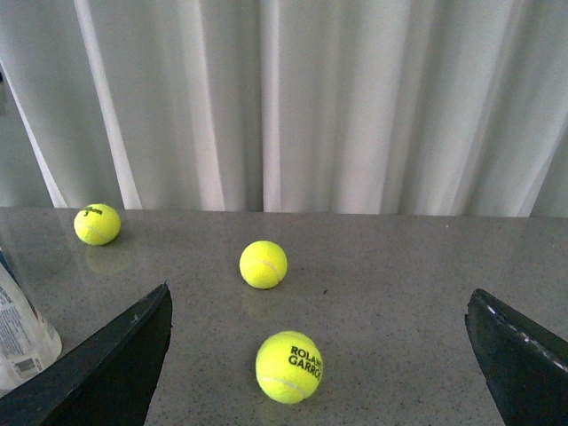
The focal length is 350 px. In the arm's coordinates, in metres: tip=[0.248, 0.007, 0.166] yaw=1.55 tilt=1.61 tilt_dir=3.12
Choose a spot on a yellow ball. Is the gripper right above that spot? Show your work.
Yellow ball: pixel (288, 358)
Going straight down, the gripper lands: below the picture
Gap right in the picture ~ -0.010 m
Gap up in the picture ~ 0.153 m
Picture right, in the arm's axes = (cos(yaw), sin(yaw)) = (cos(1.55), sin(1.55)) = (0.021, 1.000)
Picture up, in the arm's axes = (-sin(yaw), cos(yaw)) = (-1.000, 0.021)
Move = gap right * picture right + gap up * picture up = -0.010 * (0.021, 1.000) + 0.153 * (-1.000, 0.021) = (-0.153, -0.007) m
Goal = tip + move = (0.248, 0.007) + (-0.153, -0.007) = (0.095, 0.000) m
Length of the move = sqrt((-0.153)**2 + (-0.007)**2) = 0.153 m
Lined up (within 0.02 m)? 0.153 >= 0.02, so no
